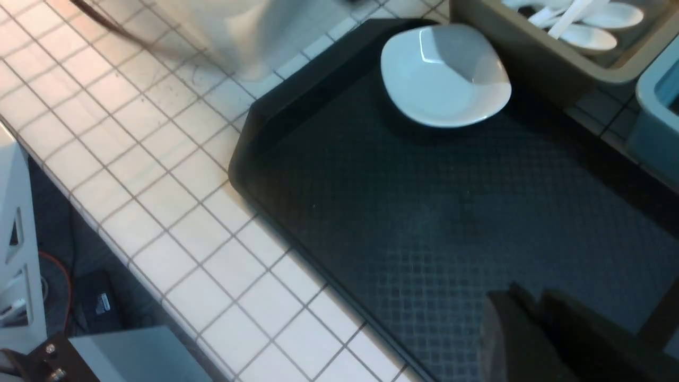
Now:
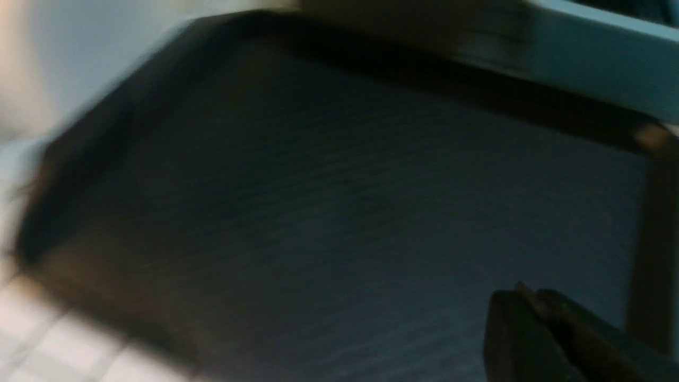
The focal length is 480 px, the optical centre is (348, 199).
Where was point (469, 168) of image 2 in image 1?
[545, 205]
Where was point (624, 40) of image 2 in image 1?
out of view
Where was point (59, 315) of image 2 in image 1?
[250, 218]
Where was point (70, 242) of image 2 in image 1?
[263, 172]
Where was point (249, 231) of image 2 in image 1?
[376, 202]
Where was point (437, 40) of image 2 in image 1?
[560, 95]
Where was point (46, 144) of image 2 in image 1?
[263, 101]
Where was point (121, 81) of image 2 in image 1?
[317, 63]
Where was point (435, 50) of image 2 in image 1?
[556, 100]
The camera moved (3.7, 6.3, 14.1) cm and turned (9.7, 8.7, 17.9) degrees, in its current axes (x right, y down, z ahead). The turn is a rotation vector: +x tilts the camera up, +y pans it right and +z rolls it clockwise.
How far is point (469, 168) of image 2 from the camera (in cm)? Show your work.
In image 1: (545, 205)
Lens distortion: small
Corrected for the turn = (545, 205) rotated by (-9.7, -8.7, -17.9) degrees = (471, 236)
Shift in y = 236 - 168 = 68 px
Pixels from centre = 236 - 199 = 37 px
Depth = (focal length * move down - pixels from centre * move ahead) / shift = (480 * 6.3 - 37 * 14.1) / 68 = (3024 - 521.7) / 68 = 2502.3 / 68 = 36.8 cm
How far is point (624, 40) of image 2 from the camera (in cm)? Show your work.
In image 1: out of view, so can't triangulate
Estimated depth ≈ 34.2 cm
